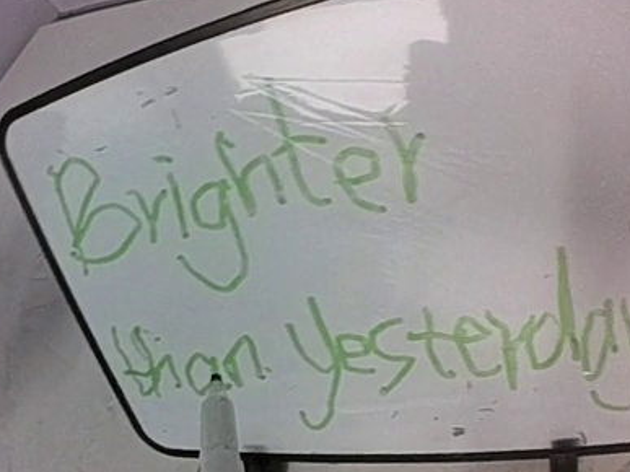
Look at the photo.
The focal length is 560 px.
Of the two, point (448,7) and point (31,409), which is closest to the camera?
Point (448,7) sits closer.
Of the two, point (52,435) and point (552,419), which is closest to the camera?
Point (552,419) sits closer.
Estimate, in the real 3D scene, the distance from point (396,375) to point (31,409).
Close to 30.5 cm.
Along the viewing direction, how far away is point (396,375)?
Around 23.5 cm.
